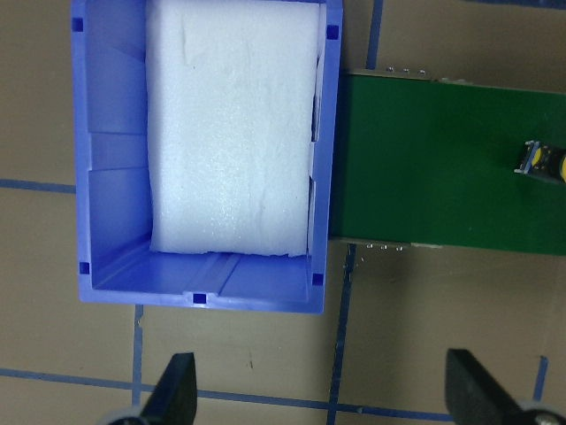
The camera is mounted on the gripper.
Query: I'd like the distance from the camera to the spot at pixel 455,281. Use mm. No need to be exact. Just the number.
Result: 468
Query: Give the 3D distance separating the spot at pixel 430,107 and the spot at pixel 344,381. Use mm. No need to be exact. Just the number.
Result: 327
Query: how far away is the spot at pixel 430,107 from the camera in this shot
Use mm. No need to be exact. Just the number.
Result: 371
